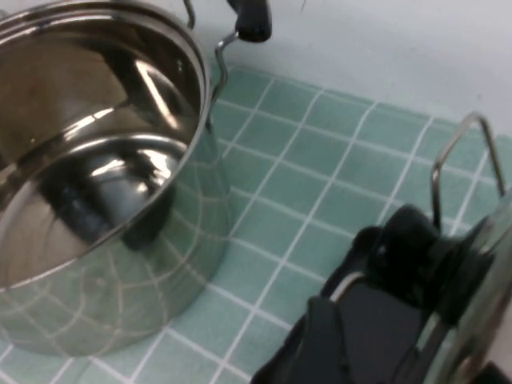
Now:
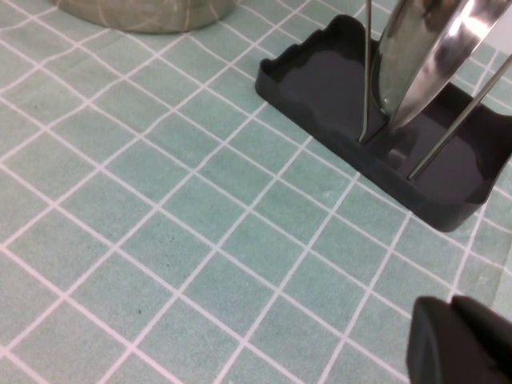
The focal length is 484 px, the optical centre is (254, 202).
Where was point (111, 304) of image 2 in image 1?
out of view
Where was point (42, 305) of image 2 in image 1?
out of view
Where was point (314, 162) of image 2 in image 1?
out of view
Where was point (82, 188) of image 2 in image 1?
out of view
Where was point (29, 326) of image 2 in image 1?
out of view
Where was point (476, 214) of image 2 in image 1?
out of view
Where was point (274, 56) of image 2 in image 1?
[283, 322]
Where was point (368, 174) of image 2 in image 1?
out of view
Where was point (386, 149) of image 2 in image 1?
out of view
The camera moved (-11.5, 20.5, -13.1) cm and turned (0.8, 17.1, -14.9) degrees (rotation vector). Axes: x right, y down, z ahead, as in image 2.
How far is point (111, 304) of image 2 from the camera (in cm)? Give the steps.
Same point in image 1: out of view, so can't triangulate
Depth by eye: about 27.1 cm
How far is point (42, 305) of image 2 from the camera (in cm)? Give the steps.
Same point in image 1: out of view, so can't triangulate
Depth by eye: about 26.3 cm
